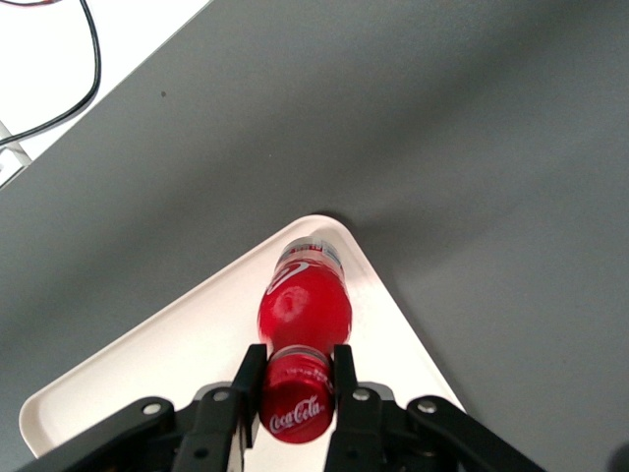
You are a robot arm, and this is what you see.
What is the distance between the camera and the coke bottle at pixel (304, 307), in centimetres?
It's roughly 16.5 centimetres from the lens.
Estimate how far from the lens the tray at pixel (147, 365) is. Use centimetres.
It's 34.7 centimetres away.
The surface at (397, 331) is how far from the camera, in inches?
Around 12.5 inches.
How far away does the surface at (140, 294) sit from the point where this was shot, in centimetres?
It's roughly 34.3 centimetres from the lens.
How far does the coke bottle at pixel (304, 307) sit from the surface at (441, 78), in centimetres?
About 23.1 centimetres apart.
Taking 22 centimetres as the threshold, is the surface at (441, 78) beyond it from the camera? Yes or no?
yes
